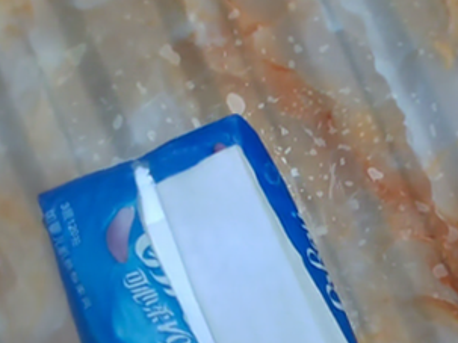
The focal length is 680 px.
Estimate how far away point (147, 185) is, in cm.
25.7
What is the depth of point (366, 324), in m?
0.308
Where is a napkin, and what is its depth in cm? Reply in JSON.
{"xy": [257, 295], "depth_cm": 25.2}
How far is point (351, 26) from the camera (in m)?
0.323
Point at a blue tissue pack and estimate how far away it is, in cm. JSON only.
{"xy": [129, 331], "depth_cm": 24.8}
